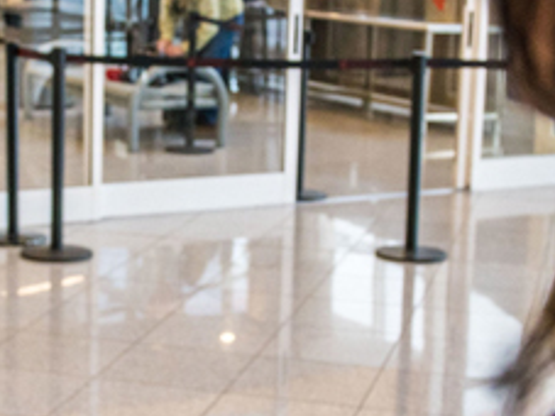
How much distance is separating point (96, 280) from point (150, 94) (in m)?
1.96

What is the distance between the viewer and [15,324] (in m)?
4.68

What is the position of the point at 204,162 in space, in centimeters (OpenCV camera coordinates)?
(-42, -26, 702)

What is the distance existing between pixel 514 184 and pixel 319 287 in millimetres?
2892

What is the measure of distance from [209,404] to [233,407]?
78 millimetres

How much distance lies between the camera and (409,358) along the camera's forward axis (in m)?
4.57

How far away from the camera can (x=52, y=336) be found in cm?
456

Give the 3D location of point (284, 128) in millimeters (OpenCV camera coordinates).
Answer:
(35, -454, 7121)

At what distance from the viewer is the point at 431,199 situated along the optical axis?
7.47m

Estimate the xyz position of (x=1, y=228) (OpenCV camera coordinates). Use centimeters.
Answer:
(-139, 11, 618)

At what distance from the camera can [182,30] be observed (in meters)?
6.72

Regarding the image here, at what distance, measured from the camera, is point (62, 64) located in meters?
5.35

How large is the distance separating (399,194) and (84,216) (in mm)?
2038

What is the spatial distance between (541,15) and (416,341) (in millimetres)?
4323

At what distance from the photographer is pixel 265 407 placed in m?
4.01

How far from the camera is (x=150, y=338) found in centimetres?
461

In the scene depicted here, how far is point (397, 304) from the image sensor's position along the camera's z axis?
17.2 ft
